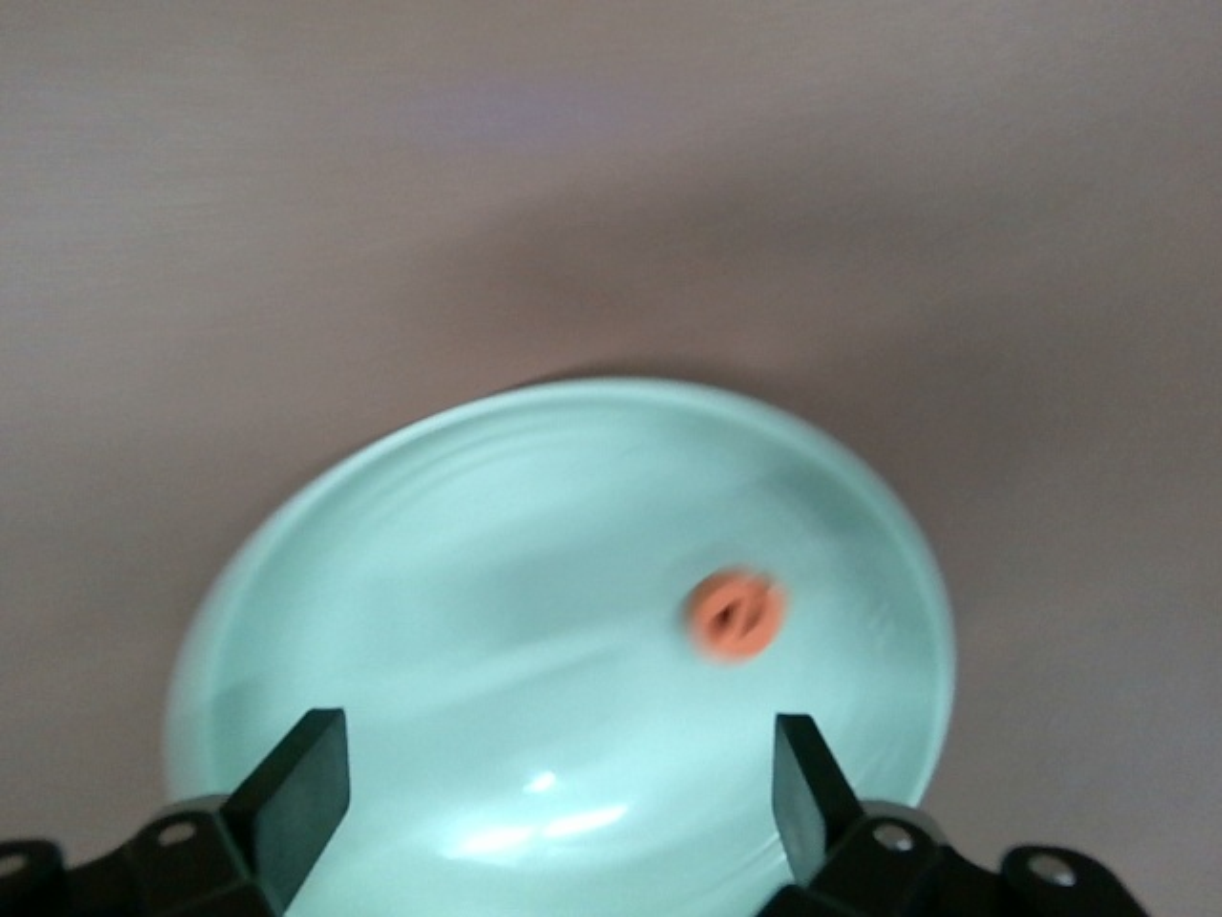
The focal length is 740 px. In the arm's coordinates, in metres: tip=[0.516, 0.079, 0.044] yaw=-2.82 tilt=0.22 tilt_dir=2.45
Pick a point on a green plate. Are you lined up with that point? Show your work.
Green plate: pixel (478, 583)
Going straight down, the gripper lands at: (556, 632)
Gap right in the image ≈ -0.021 m
Gap up in the image ≈ 0.017 m
Image right, in the arm's axes = (cos(yaw), sin(yaw)) = (cos(-2.82), sin(-2.82)) = (-0.949, -0.316)
Image up, in the arm's axes = (-sin(yaw), cos(yaw)) = (0.316, -0.949)
Move = gap right * image right + gap up * image up = -0.021 * (-0.949, -0.316) + 0.017 * (0.316, -0.949) = (0.025, -0.009) m
New position = tip + move = (0.516, 0.079) + (0.025, -0.009) = (0.541, 0.070) m
Length of the move = sqrt(0.025^2 + (-0.009)^2) = 0.027 m
Lined up (within 0.02 m)? 0.027 >= 0.02, so no
